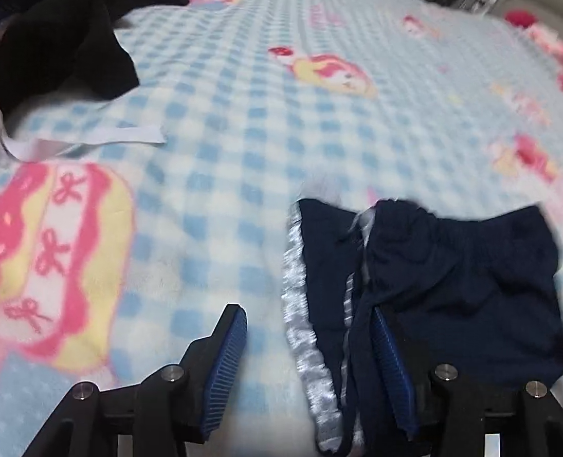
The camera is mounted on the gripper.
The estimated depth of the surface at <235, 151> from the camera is 198 mm.
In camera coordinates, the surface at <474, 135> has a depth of 318 mm.
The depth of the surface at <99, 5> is 182 mm.
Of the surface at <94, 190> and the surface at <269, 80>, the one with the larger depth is the surface at <269, 80>.
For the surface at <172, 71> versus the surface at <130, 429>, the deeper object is the surface at <172, 71>.
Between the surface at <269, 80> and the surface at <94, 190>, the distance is 193 mm.
